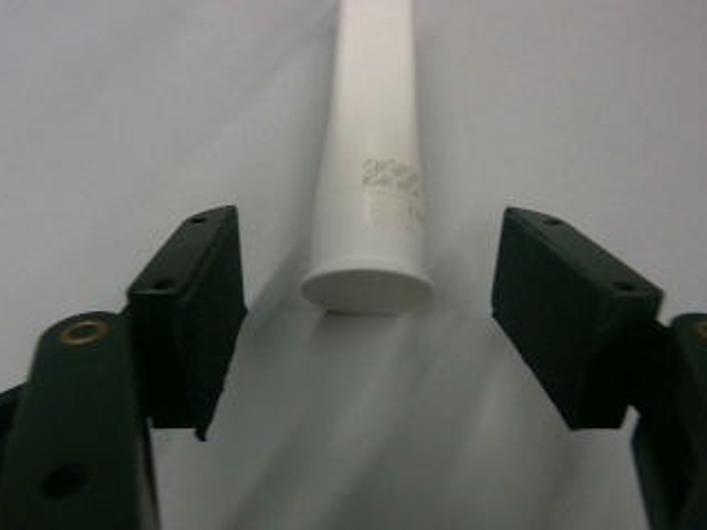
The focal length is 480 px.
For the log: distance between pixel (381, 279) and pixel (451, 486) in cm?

4.6 centimeters.

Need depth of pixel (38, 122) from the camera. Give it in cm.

12.9 centimeters.

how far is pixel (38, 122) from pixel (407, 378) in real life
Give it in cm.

12.0 centimeters.

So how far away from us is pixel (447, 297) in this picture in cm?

11.4 centimeters.

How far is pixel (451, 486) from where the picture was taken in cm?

9.9 centimeters.

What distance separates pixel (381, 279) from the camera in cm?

9.3 centimeters.

